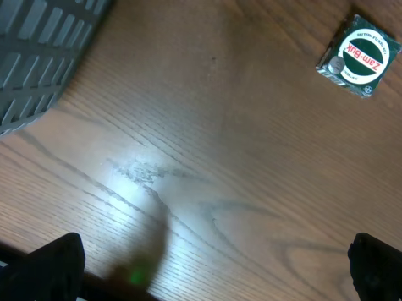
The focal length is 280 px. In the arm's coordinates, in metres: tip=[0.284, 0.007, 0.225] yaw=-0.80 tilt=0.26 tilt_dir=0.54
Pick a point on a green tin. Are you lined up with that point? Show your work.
Green tin: at (361, 57)
Where the gripper would land: (201, 140)
Offset right in the picture ≈ 0.168 m
Offset up in the picture ≈ 0.094 m
Picture right, in the arm's axes = (cos(yaw), sin(yaw)) = (cos(-0.80), sin(-0.80)) = (0.697, -0.717)
Picture up, in the arm's axes = (-sin(yaw), cos(yaw)) = (0.717, 0.697)
Move = offset right × picture right + offset up × picture up = 0.168 × (0.697, -0.717) + 0.094 × (0.717, 0.697) = (0.184, -0.055) m
Target = tip + move = (0.284, 0.007) + (0.184, -0.055) = (0.468, -0.048) m
Length of the move = √(0.184² + (-0.055)²) = 0.192 m
Lined up (within 0.02 m)? 0.192 ≥ 0.02, so no
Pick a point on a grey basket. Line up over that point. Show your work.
Grey basket: at (9, 68)
Where the gripper would land: (201, 140)
Offset right in the picture ≈ -0.121 m
Offset up in the picture ≈ 0.068 m
Picture right, in the arm's axes = (cos(yaw), sin(yaw)) = (cos(-0.80), sin(-0.80)) = (0.697, -0.717)
Picture up, in the arm's axes = (-sin(yaw), cos(yaw)) = (0.717, 0.697)
Move = offset right × picture right + offset up × picture up = -0.121 × (0.697, -0.717) + 0.068 × (0.717, 0.697) = (-0.036, 0.134) m
Target = tip + move = (0.284, 0.007) + (-0.036, 0.134) = (0.248, 0.141) m
Length of the move = √((-0.036)² + 0.134²) = 0.139 m
Lined up already (within 0.02 m)? 0.139 ≥ 0.02, so no
